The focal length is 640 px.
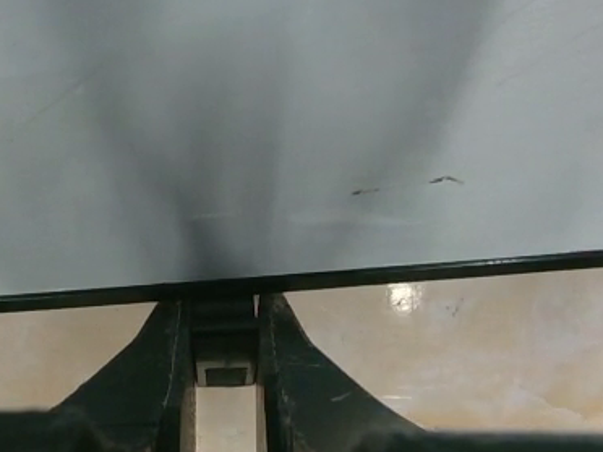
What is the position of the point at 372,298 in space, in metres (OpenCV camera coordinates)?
(0.017, 0.018, 0.158)

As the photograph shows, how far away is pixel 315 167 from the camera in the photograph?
0.113 meters

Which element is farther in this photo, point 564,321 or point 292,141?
point 564,321

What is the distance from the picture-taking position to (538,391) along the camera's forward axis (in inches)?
6.96

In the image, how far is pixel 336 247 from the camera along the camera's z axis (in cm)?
12.7

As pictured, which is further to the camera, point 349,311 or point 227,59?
point 349,311

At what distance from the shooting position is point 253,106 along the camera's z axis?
10.3 centimetres

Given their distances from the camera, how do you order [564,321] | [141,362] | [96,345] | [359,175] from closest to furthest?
[141,362], [359,175], [96,345], [564,321]

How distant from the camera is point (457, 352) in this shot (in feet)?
0.551

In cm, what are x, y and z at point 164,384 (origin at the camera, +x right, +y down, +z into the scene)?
(-1.9, 2.2, 8.5)

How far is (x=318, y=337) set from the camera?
0.521ft

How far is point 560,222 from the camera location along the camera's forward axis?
131 mm

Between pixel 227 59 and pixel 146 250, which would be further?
pixel 146 250

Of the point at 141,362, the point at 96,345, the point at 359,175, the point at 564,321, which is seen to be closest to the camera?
the point at 141,362

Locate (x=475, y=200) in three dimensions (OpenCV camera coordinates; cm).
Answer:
(3.2, -0.5, 12.3)

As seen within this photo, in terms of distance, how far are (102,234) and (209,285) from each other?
25mm

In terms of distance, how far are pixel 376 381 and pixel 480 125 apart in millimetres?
80

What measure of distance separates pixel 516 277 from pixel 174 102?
103 millimetres

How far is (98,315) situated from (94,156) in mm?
54

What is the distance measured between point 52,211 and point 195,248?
1.08 inches

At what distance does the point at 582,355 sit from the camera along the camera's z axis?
176 millimetres

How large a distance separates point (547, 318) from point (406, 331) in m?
0.037

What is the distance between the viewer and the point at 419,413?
172mm
